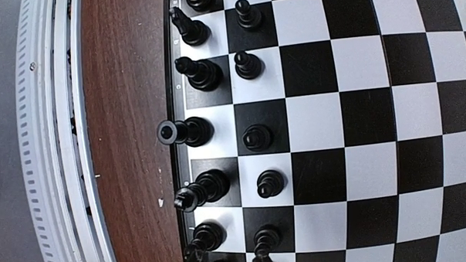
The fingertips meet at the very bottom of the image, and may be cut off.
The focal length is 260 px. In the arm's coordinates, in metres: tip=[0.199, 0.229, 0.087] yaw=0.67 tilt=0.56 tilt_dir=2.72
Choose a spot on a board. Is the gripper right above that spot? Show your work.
Board: pixel (359, 92)
Where the gripper would land: (257, 218)
Gap right in the picture ≈ 0.061 m
Gap up in the picture ≈ 0.073 m
Picture right, in the arm's axes = (cos(yaw), sin(yaw)) = (cos(0.67), sin(0.67)) = (0.784, 0.621)
Picture up, in the arm's axes = (-sin(yaw), cos(yaw)) = (-0.621, 0.784)
Move = gap right × picture right + gap up × picture up = 0.061 × (0.784, 0.621) + 0.073 × (-0.621, 0.784) = (0.002, 0.095) m
Goal = tip + move = (0.199, 0.229) + (0.002, 0.095) = (0.201, 0.324) m
Length of the move = √(0.002² + 0.095²) = 0.095 m
Lined up (within 0.02 m)? 0.095 ≥ 0.02, so no
